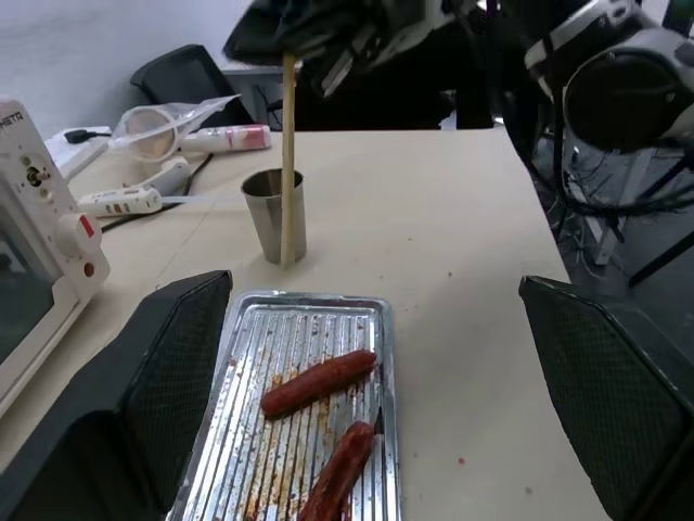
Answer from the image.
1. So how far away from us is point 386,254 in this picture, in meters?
0.45 m
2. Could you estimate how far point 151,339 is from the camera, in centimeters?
7 cm
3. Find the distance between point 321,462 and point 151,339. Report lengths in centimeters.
24 cm
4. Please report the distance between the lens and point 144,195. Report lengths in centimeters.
54 cm
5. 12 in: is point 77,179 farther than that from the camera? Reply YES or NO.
YES
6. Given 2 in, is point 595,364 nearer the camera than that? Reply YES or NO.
NO
